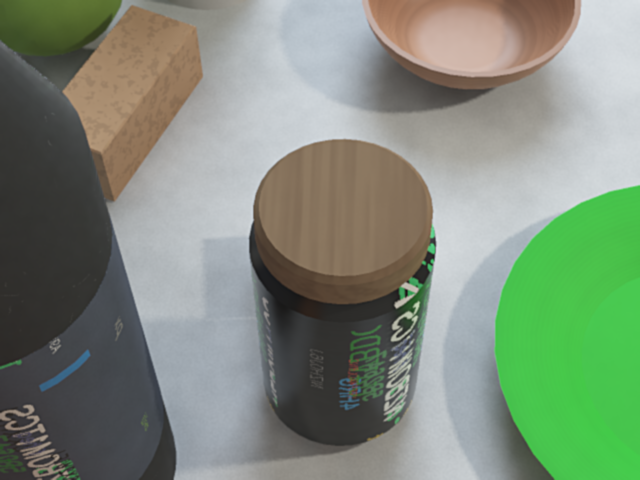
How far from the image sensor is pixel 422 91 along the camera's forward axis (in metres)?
0.524

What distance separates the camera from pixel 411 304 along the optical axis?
0.344 m

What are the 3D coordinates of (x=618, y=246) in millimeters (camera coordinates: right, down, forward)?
(127, 3, 459)

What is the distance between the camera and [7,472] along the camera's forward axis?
323 millimetres

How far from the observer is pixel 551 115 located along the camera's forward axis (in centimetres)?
51.4

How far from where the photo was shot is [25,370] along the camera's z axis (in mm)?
278

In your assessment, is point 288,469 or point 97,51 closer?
point 288,469

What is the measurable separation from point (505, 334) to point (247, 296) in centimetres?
11.0

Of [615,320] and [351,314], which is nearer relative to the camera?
[351,314]

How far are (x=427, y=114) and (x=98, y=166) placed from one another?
158 mm

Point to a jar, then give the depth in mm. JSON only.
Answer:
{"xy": [341, 287], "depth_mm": 323}

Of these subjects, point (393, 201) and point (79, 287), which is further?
point (393, 201)

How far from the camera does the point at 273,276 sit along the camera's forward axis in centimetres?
34.1

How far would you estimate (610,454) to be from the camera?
40.8 centimetres

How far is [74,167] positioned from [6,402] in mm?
72

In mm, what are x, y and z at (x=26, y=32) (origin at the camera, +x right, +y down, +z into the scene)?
(-135, -96, 497)

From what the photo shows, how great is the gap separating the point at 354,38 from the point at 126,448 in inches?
10.64

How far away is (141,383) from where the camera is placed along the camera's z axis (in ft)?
1.123
